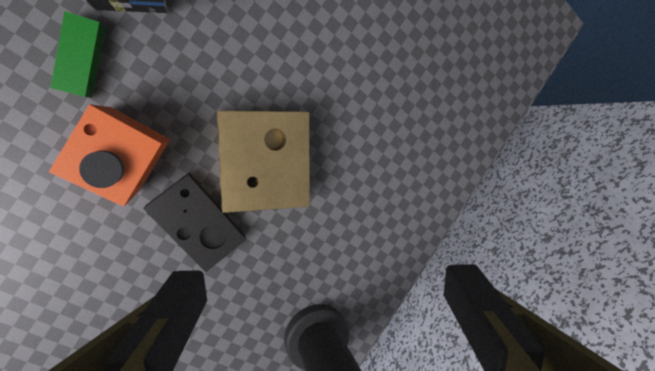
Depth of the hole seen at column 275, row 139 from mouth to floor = 2.5 cm
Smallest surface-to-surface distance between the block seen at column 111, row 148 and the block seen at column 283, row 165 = 5.2 cm
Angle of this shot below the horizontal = 70°
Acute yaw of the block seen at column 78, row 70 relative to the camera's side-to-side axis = 75°
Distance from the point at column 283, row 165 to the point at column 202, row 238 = 13.1 cm
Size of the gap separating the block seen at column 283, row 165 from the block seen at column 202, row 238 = 0.4 cm
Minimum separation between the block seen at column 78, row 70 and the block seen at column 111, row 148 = 1.9 cm
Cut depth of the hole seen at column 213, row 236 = 0.6 cm
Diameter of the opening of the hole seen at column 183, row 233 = 1.5 cm
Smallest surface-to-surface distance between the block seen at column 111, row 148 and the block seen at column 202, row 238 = 1.6 cm
